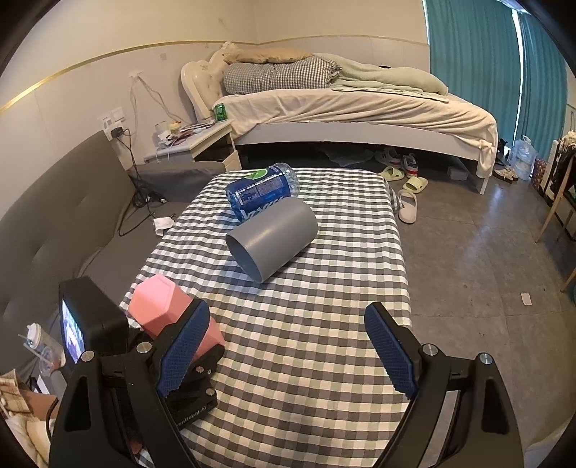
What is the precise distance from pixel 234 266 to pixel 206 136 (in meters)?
1.034

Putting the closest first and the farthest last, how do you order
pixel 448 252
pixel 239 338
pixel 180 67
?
pixel 239 338 → pixel 448 252 → pixel 180 67

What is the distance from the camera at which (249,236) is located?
0.783 feet

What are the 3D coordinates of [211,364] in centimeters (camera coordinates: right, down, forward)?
(-7.3, 11.7, 17.9)

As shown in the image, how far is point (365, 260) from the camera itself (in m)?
0.279

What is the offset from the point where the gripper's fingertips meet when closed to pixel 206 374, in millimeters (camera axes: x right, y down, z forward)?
(-74, 83, 35)

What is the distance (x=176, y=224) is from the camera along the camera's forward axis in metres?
0.396

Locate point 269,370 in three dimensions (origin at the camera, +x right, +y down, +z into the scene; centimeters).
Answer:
(-1.8, 12.8, 19.4)

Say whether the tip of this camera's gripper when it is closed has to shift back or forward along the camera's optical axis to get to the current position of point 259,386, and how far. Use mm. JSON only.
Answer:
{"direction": "forward", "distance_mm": 53}

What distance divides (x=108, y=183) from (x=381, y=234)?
1.087m

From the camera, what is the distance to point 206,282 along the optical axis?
28.5cm

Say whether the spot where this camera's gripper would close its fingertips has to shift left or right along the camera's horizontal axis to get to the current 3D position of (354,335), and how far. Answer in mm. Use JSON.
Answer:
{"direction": "right", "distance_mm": 69}

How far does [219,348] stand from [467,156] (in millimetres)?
1633

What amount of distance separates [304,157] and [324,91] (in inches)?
26.08

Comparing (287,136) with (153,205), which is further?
(287,136)

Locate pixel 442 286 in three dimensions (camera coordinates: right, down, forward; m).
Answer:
(0.651, 0.186, 0.752)

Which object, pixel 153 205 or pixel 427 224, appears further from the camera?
pixel 427 224

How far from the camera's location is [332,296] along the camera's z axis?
248mm

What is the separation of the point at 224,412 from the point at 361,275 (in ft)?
0.725

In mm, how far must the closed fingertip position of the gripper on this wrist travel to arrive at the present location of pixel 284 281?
144

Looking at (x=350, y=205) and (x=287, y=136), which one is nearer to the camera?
(x=350, y=205)

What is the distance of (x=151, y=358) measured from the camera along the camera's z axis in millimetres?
64

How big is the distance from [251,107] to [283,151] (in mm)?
573

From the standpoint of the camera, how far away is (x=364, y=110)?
1100mm

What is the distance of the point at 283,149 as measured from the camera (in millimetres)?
1787

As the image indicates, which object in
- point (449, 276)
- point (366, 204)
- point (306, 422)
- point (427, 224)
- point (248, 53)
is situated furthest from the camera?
point (248, 53)

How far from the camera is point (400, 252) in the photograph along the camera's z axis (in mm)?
279
